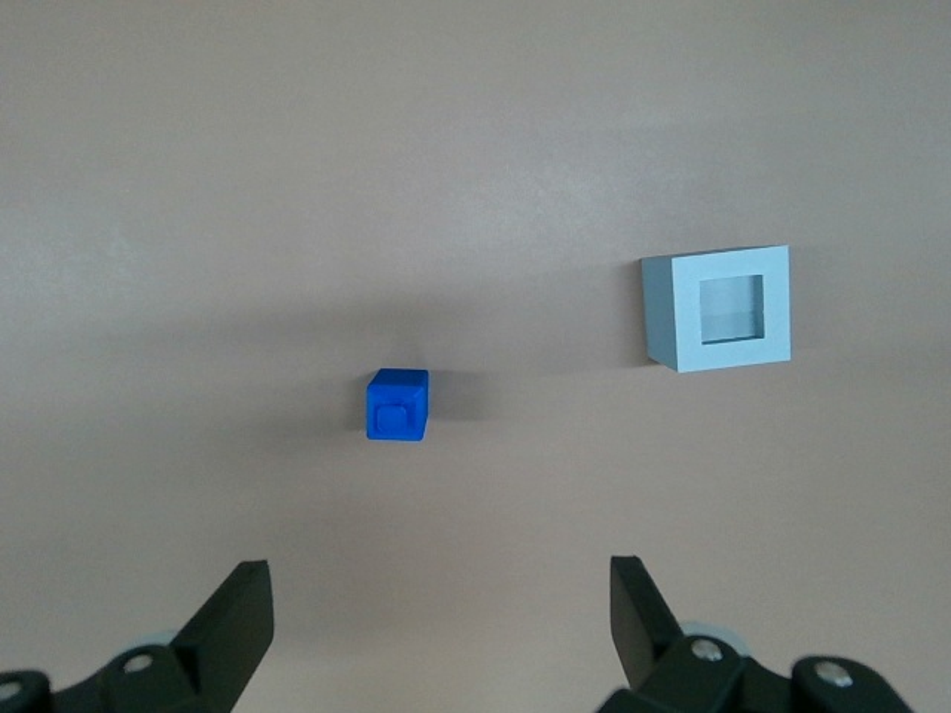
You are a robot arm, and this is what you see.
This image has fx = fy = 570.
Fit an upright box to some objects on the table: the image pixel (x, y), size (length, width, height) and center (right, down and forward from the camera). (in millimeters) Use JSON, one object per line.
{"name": "blue cube", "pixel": [397, 398], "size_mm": [48, 48, 80], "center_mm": [-64, 38, 490]}
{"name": "light blue hollow block", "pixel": [713, 309], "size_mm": [98, 91, 79], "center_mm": [196, -43, 481]}

